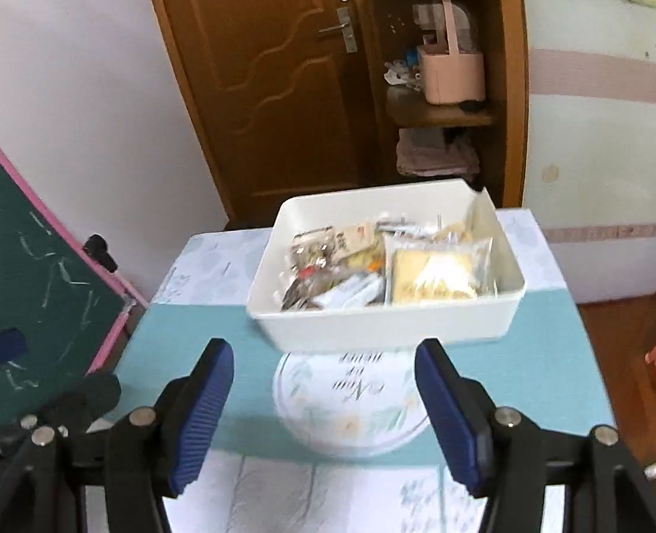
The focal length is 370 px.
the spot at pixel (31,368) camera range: 52.6 centimeters
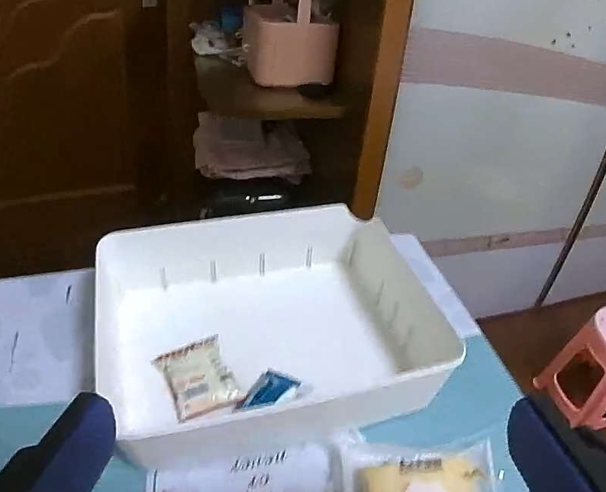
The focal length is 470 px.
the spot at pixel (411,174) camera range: 101.3 centimeters
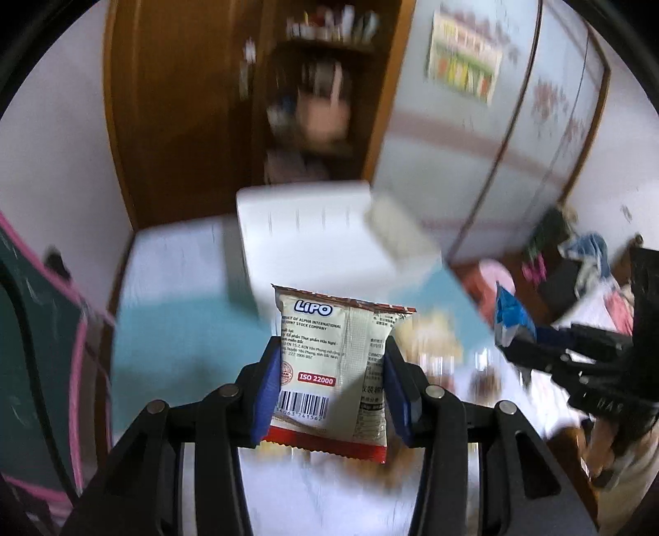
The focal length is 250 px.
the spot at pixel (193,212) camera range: 143.3 centimeters
